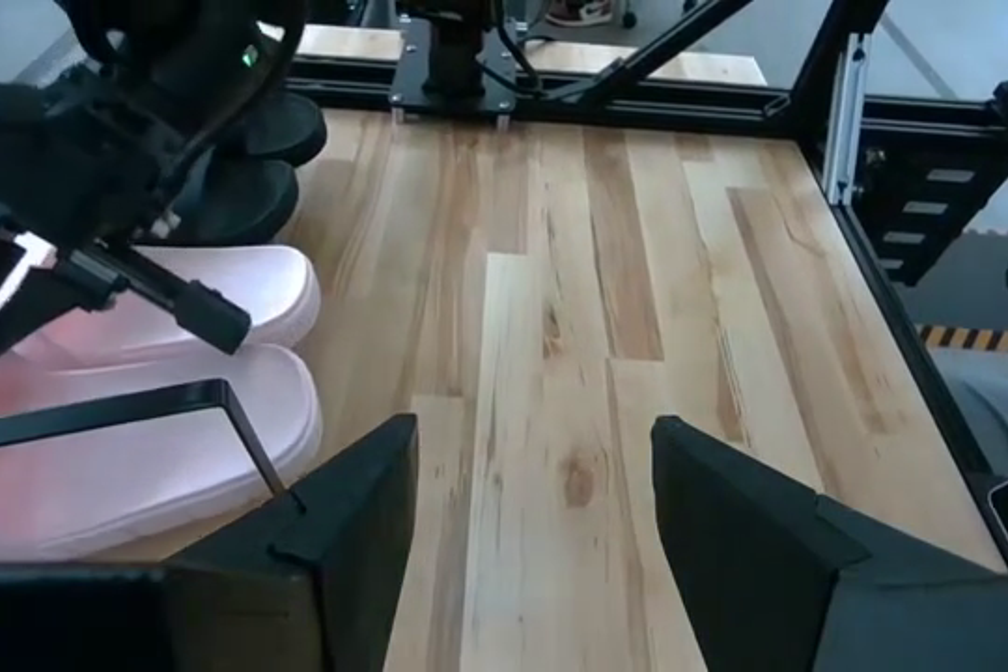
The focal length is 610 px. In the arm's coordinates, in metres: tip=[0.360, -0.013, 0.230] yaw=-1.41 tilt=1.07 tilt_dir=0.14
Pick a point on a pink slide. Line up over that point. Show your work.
Pink slide: pixel (43, 501)
Where the gripper would land: below the image
Gap right in the image ≈ -0.200 m
Gap up in the image ≈ 0.063 m
Image right, in the arm's axes = (cos(yaw), sin(yaw)) = (cos(-1.41), sin(-1.41)) = (0.160, -0.987)
Image up, in the arm's axes = (-sin(yaw), cos(yaw)) = (0.987, 0.160)
Move = gap right × image right + gap up × image up = -0.200 × (0.160, -0.987) + 0.063 × (0.987, 0.160) = (0.030, 0.207) m
Goal = tip + move = (0.360, -0.013) + (0.030, 0.207) = (0.390, 0.194) m
Length of the move = √(0.030² + 0.207²) = 0.209 m
Lined up before the move (within 0.02 m)? 0.209 ≥ 0.02, so no
